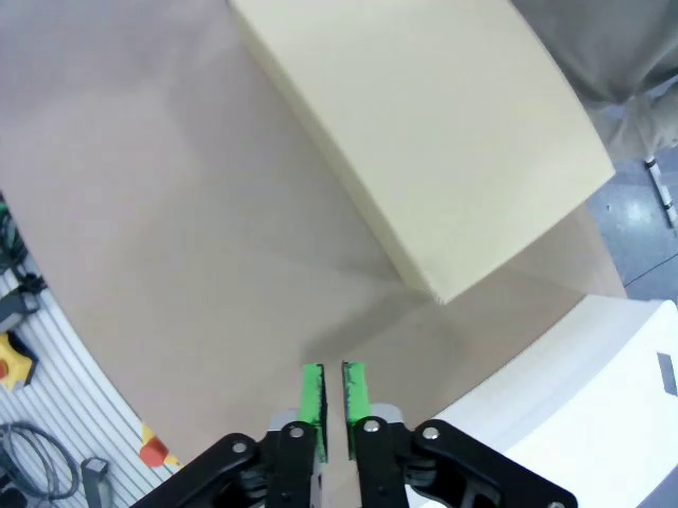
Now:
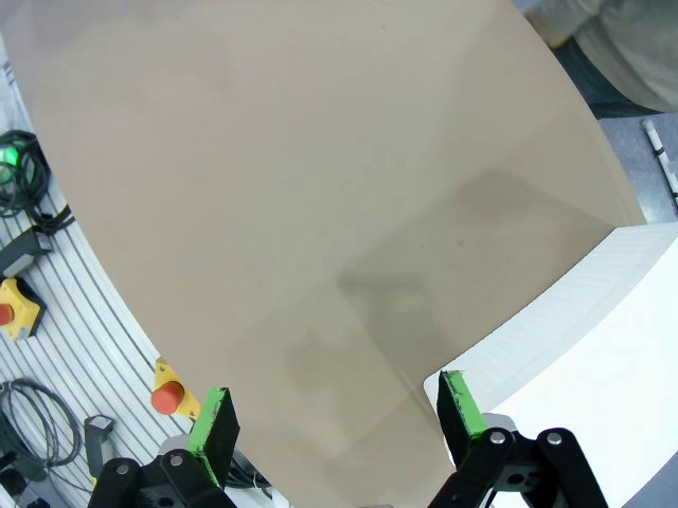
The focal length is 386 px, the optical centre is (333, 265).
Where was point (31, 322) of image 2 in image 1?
[25, 374]
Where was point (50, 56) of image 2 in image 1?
[20, 113]
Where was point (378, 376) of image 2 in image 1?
[348, 442]
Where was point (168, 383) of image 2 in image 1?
[153, 440]
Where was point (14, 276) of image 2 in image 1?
[5, 332]
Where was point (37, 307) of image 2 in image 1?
[30, 361]
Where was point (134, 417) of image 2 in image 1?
[127, 461]
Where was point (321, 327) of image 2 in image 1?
[292, 399]
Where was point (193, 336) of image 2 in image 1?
[174, 402]
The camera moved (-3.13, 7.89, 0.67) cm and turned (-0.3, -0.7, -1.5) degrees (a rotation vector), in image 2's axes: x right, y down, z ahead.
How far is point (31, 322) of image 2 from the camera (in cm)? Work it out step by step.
In image 1: (25, 374)
Lens distortion: too large to triangulate
Depth by eye: about 49.2 cm
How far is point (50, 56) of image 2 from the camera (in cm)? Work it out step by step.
In image 1: (20, 113)
Lens distortion: too large to triangulate
Depth by eye: about 43.1 cm
